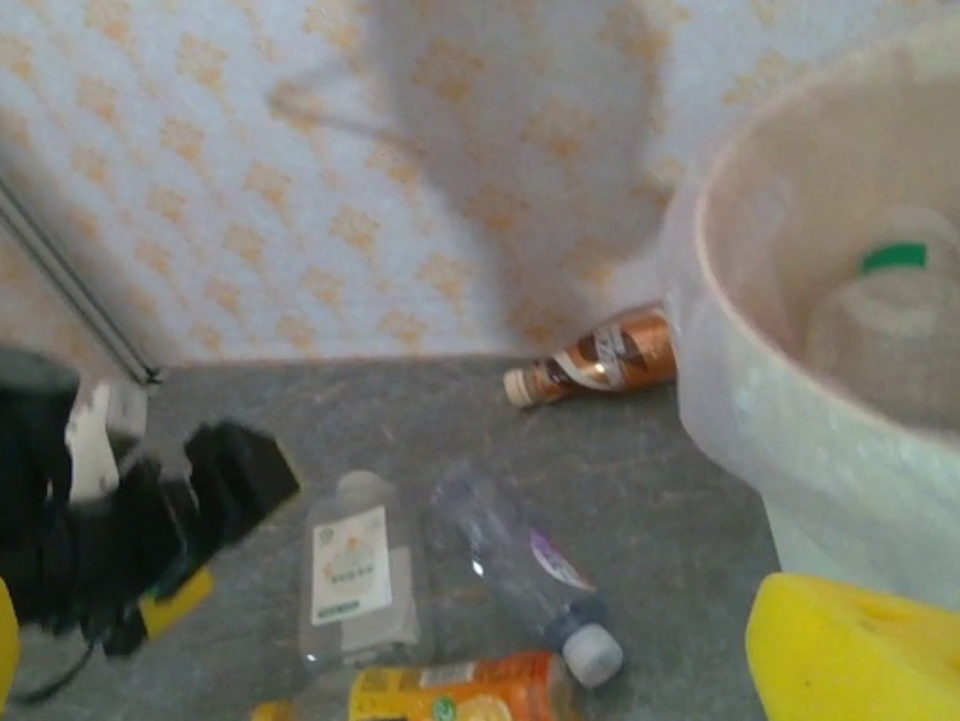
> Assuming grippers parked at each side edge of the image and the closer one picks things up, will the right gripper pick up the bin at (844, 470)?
yes
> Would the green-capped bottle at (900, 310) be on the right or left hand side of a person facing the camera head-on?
left
